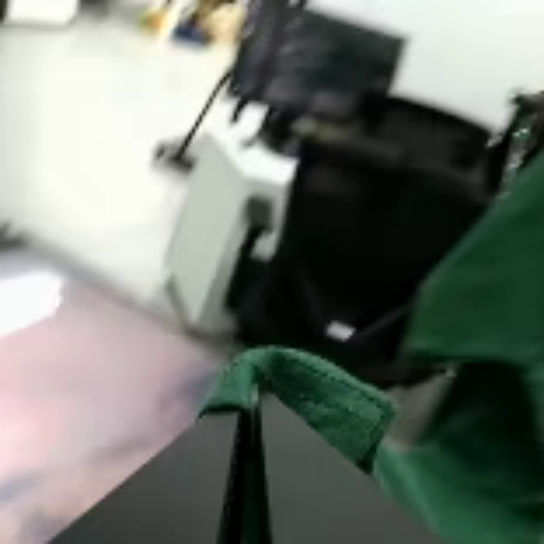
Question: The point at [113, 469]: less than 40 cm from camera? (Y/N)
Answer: N

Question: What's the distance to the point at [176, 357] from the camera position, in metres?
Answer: 1.267 m

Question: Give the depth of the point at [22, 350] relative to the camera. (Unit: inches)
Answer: 44.7 in

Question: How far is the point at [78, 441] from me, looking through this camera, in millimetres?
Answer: 1019 mm

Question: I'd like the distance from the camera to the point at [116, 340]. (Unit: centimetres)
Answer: 124.9 cm

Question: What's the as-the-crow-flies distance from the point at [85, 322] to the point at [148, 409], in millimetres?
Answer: 205 mm

